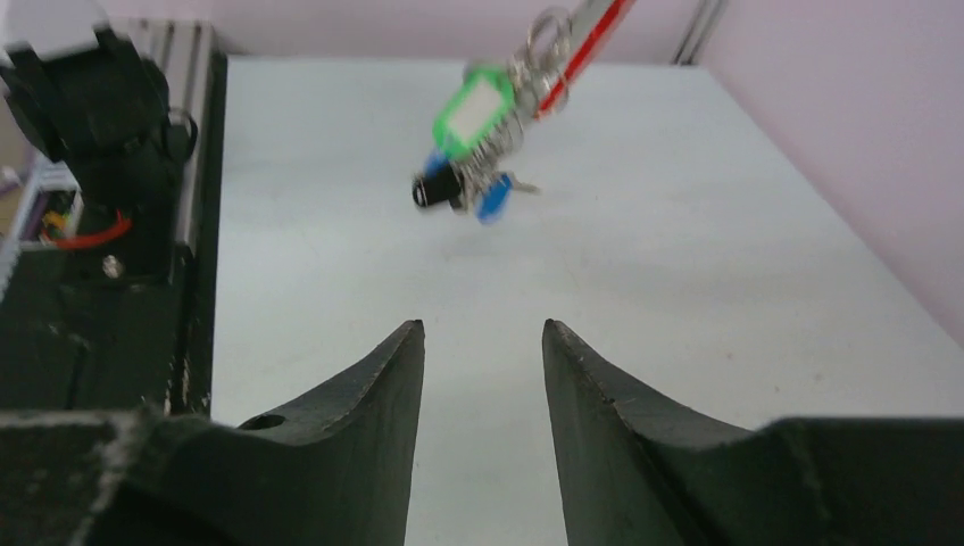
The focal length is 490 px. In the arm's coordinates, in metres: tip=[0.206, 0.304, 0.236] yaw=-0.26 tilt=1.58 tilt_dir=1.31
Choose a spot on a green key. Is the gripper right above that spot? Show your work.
Green key: at (480, 105)
Spot straight below the gripper: (423, 516)
Gap right in the picture ≈ -0.002 m
Gap up in the picture ≈ 0.117 m
Picture right, in the arm's axes = (cos(yaw), sin(yaw)) = (cos(-0.26), sin(-0.26)) = (0.966, -0.257)
Picture up, in the arm's axes = (-sin(yaw), cos(yaw)) = (0.257, 0.966)
Move = gap right × picture right + gap up × picture up = -0.002 × (0.966, -0.257) + 0.117 × (0.257, 0.966) = (0.028, 0.114) m
Goal = tip + move = (0.206, 0.304) + (0.028, 0.114) = (0.234, 0.418) m
Length of the move = √(0.028² + 0.114²) = 0.117 m
Lined up (within 0.02 m)? 0.117 ≥ 0.02, so no
